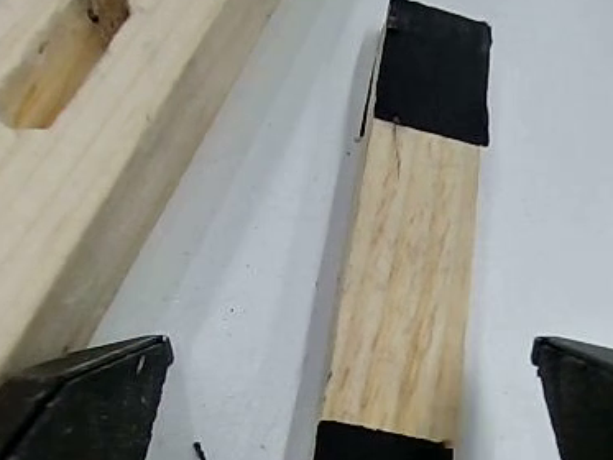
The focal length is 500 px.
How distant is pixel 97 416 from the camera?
7.5 centimetres

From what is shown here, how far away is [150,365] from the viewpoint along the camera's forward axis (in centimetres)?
9.2

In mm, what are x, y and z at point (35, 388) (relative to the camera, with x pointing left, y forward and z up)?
(37, 70, -22)

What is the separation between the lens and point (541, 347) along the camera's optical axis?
0.092 m

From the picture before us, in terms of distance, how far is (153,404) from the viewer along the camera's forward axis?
0.302ft

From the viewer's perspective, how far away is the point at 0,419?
0.064 meters

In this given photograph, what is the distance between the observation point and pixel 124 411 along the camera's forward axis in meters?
0.082

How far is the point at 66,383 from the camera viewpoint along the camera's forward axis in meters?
0.070

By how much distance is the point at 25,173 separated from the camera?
0.329ft

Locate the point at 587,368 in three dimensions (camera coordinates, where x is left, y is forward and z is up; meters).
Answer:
(-0.046, 0.076, -0.022)

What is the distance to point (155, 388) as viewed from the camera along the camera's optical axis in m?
0.093
